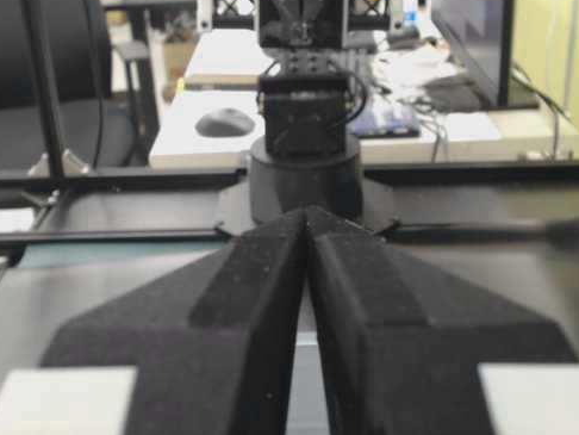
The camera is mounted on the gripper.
The estimated depth of point <548, 212> from the camera is 32.4 inches.
The estimated depth of point <299, 395> from the camera is 21.6 inches.
The estimated depth of point <485, 153> from the camera is 45.1 inches.
The estimated depth of point <281, 199> from the camera is 29.7 inches.
The estimated depth of point <352, 211> from the camera is 30.6 inches.
The estimated depth of point <85, 259> from the camera is 30.5 inches.
From the viewpoint of this photo, point <428, 148> is 44.3 inches away.
Between point <281, 199> and point <548, 212>, the distance is 11.5 inches.
